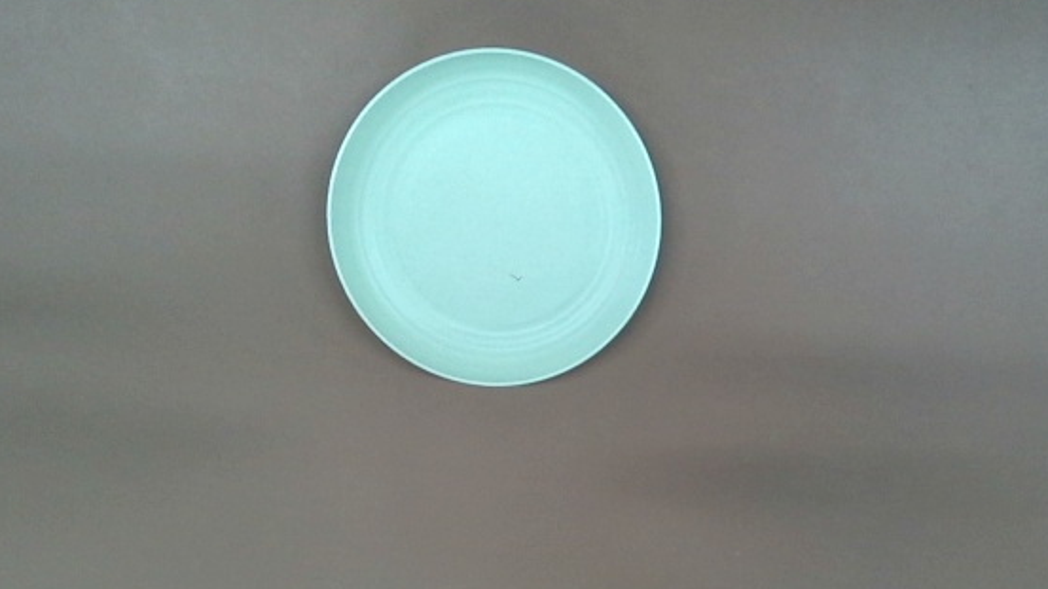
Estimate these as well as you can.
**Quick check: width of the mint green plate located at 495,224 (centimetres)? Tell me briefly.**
Roughly 23cm.

